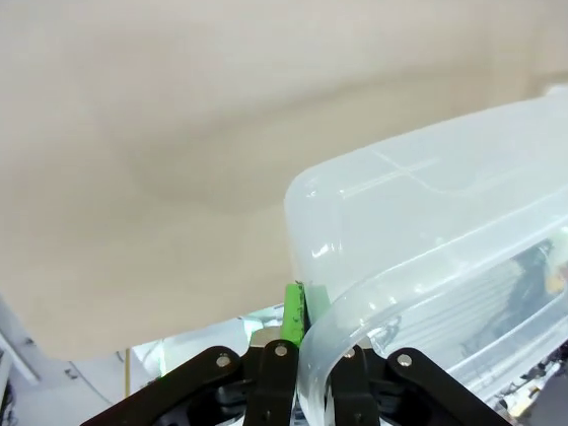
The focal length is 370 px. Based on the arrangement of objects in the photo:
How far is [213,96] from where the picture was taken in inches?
10.97

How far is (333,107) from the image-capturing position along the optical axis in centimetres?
31.0

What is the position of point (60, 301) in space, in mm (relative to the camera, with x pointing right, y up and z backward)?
(-227, -89, -317)

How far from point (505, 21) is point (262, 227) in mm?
349

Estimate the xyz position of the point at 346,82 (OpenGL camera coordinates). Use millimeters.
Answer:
(54, 114, -303)

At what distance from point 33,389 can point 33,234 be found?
5.793ft

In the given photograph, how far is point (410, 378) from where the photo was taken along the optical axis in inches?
3.85

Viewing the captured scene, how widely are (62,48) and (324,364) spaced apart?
0.909 ft

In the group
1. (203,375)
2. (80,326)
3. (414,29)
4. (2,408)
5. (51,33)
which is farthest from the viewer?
(2,408)

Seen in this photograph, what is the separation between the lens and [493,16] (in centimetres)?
30.9

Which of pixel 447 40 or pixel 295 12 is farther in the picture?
pixel 447 40

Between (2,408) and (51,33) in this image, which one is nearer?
(51,33)

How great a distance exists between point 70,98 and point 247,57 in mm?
145

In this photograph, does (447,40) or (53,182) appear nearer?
(53,182)

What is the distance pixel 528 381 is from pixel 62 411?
7.032 ft

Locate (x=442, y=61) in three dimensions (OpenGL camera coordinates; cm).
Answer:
(15.6, 15.0, -31.8)

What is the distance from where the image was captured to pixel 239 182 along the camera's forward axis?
1.044 feet

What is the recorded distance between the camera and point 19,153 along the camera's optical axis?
24.8 cm

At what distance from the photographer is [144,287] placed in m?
0.337

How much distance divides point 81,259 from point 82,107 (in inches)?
5.53

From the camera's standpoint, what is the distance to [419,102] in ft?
1.089

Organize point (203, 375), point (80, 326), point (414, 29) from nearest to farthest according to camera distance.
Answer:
1. point (203, 375)
2. point (414, 29)
3. point (80, 326)

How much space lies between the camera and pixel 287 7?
26.1 centimetres
